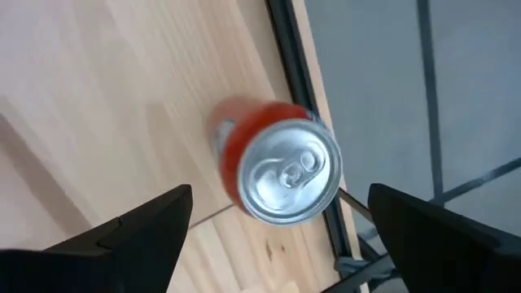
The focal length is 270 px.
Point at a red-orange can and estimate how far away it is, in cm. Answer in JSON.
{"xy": [273, 145], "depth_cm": 12.6}
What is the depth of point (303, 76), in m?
0.27
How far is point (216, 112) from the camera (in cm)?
22.8
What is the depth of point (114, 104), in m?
0.21
